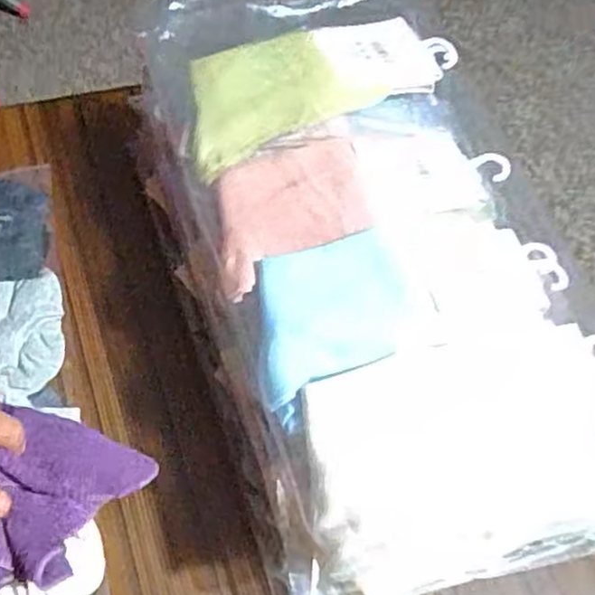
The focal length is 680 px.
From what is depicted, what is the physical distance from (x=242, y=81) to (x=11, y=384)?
27.0cm

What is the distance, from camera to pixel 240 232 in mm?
460

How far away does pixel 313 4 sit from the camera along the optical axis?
0.587m

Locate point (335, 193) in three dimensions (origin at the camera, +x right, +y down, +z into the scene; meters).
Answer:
(0.020, -0.066, 0.476)

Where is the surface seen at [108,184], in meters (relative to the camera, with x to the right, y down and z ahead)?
(-0.166, -0.097, 0.583)

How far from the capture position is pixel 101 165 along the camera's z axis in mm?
588

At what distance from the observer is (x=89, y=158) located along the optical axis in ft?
1.934

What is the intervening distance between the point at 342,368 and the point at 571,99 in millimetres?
1743

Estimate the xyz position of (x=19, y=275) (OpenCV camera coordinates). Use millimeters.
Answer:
(-212, -18, 492)

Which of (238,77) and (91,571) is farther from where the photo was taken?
(238,77)

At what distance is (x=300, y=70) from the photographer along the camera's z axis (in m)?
0.518

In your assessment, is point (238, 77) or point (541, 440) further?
point (238, 77)

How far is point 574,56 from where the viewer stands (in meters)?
2.043

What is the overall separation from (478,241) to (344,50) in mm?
175

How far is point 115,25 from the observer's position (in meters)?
1.847

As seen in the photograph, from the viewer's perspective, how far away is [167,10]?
530 mm

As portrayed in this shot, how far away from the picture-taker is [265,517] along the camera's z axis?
1.486ft

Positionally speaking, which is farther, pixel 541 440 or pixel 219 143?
pixel 219 143

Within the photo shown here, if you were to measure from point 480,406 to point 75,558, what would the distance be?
262 mm

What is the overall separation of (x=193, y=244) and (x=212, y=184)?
0.070 metres

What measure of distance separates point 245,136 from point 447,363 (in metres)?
0.203
